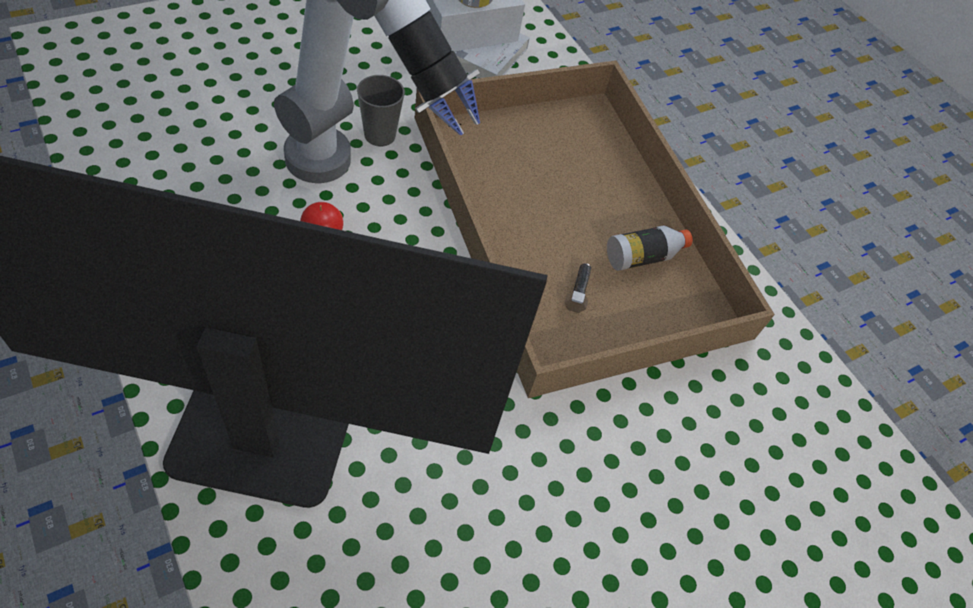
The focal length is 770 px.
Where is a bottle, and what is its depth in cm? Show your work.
Location: (646, 246)
Edge pixels: (607, 255), (691, 237)
Span in the image = √((691 − 607)² + (255 − 237)²) = 86 px
True span ≈ 14.7 cm
Distance = focal length × true span ÷ span in the image = 770 × 14.7 ÷ 86 = 131.6 cm
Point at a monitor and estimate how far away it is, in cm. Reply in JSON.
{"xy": [258, 324], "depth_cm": 80.2}
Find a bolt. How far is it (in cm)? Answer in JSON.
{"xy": [578, 293], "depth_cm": 121.7}
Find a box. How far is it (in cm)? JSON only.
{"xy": [478, 23], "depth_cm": 147.6}
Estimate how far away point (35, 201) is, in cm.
69.1
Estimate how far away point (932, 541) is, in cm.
109.8
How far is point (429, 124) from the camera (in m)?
1.346
